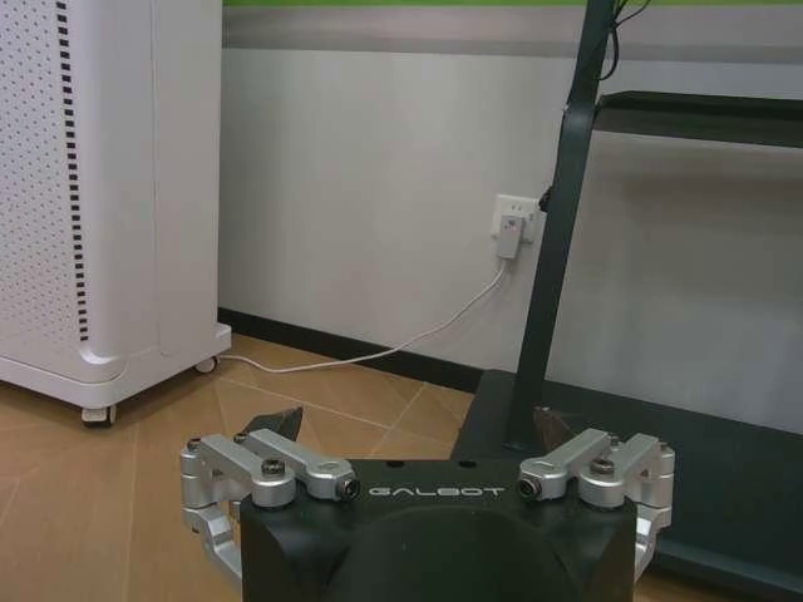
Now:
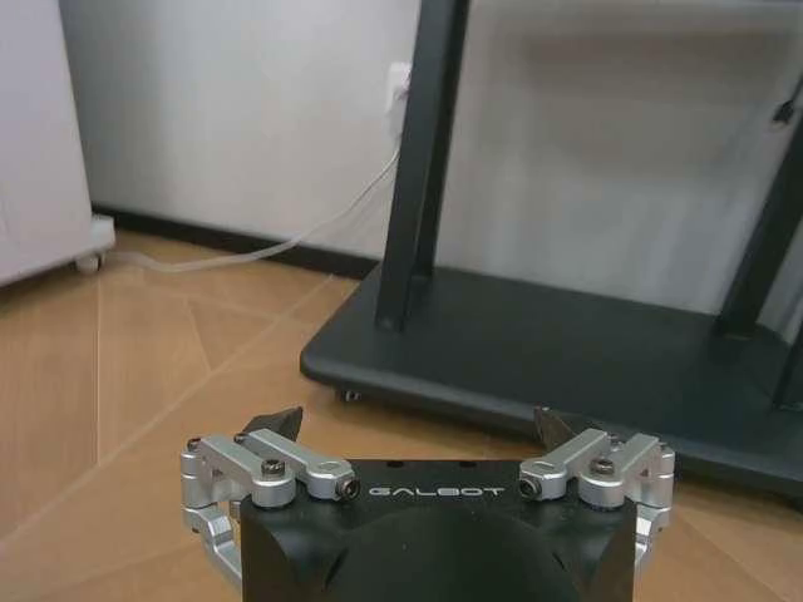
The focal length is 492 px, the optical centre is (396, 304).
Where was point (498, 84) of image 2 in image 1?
[603, 216]
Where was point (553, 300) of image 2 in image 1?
[662, 421]
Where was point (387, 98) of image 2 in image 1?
[494, 223]
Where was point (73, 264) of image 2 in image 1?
[190, 362]
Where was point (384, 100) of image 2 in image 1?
[492, 225]
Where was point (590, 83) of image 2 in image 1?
[692, 218]
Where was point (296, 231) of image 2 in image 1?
[399, 339]
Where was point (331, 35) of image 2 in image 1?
[445, 169]
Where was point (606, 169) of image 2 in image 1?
[709, 296]
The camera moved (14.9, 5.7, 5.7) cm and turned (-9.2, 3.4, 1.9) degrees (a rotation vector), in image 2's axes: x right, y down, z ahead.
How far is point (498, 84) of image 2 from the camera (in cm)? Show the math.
In image 1: (603, 216)
Lens distortion: small
Corrected for the turn = (603, 216) rotated by (9.2, -3.4, -1.9) degrees = (573, 128)
Shift in x = 573 - 498 = 75 px
Pixels from centre = 573 - 396 = 177 px
Depth = (focal length · move right - pixels from centre · move ahead) / shift = (492 · 14.9 - 177 · 5.7) / 75 = (7330.8 - 1008.9) / 75 = 6321.9 / 75 = 84.3 cm
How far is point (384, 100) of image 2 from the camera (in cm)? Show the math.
In image 1: (492, 225)
Lens distortion: small
Corrected for the turn = (492, 225) rotated by (9.2, -3.4, -1.9) degrees = (461, 139)
Shift in x = 461 - 384 = 77 px
Pixels from centre = 461 - 396 = 65 px
Depth = (focal length · move right - pixels from centre · move ahead) / shift = (492 · 14.9 - 65 · 5.7) / 77 = (7330.8 - 370.5) / 77 = 6960.3 / 77 = 90.4 cm
